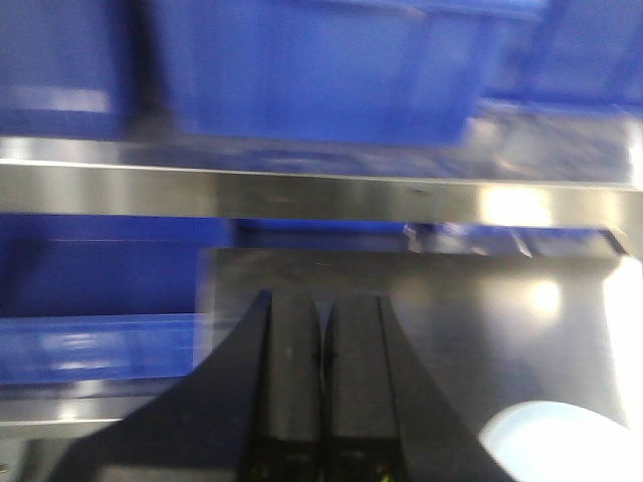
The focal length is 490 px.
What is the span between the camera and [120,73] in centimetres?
42.7

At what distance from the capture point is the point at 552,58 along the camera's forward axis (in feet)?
1.809

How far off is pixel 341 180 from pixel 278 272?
117 millimetres

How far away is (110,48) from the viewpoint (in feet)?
1.299

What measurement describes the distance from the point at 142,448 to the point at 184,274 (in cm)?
99.5

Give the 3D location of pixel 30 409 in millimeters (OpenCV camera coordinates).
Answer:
(-443, 306, 775)

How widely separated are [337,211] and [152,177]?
0.176 m

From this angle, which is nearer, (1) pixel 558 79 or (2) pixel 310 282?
(2) pixel 310 282

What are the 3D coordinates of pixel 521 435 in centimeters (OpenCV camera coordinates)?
(17.8, 18.3, 40.8)

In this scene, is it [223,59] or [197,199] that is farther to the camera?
[197,199]

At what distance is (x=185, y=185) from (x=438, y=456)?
39.6cm

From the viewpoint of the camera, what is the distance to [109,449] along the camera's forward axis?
60 millimetres

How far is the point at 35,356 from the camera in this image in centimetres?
74.5

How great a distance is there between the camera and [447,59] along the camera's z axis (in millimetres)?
436

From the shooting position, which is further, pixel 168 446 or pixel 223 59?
pixel 223 59

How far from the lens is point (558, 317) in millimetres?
510

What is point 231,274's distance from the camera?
490 mm

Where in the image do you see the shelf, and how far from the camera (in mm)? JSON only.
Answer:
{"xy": [301, 189], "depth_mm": 458}
